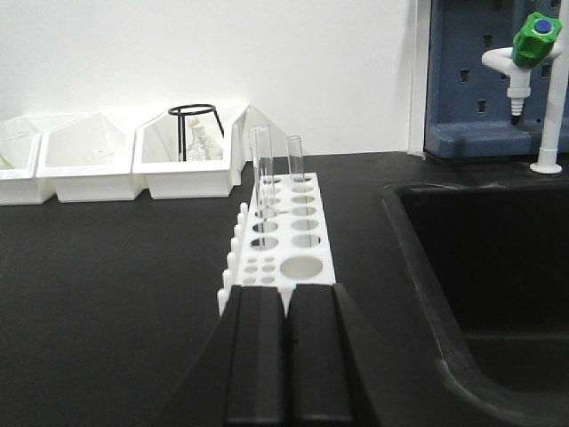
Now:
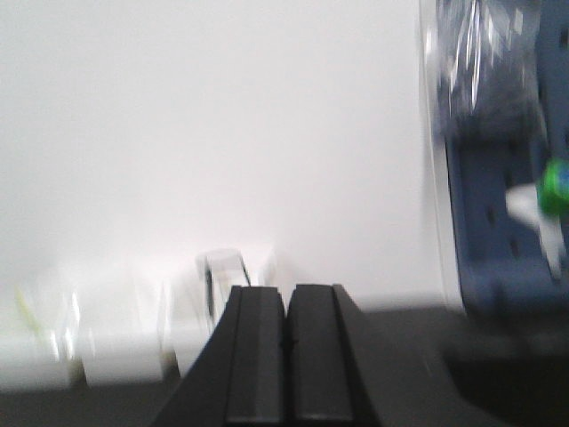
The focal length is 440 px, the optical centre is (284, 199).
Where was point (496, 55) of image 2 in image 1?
out of view
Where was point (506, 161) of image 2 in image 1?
[489, 17]
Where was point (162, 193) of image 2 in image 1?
[128, 34]
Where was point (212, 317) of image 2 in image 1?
[184, 161]
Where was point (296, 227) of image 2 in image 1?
[270, 80]
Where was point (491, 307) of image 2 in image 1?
[450, 162]
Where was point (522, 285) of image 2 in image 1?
[482, 142]
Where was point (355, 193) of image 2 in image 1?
[333, 46]
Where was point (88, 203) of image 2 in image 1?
[48, 41]
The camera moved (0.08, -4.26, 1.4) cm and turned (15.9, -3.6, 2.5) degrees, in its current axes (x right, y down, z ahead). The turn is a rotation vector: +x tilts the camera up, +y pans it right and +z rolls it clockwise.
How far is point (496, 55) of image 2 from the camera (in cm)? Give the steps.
In image 1: out of view, so can't triangulate
Estimated depth ≈ 72.9 cm
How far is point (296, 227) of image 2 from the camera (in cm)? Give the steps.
In image 1: (270, 80)
Lens distortion: small
Without the rotation = (270, 80) rotated by (-15.9, 3.6, -2.5) degrees = (295, 205)
Disparity in y = 205 - 227 = -22 px
Pixels from centre = 205 - 199 = 6 px
Depth = (focal length · move down - pixels from centre · move ahead) / disparity = (440 · (-4.26) - 6 · 1.4) / (-22) = (-1874.4 - 8.4) / (-22) = -1882.8 / (-22) = 85.6 cm
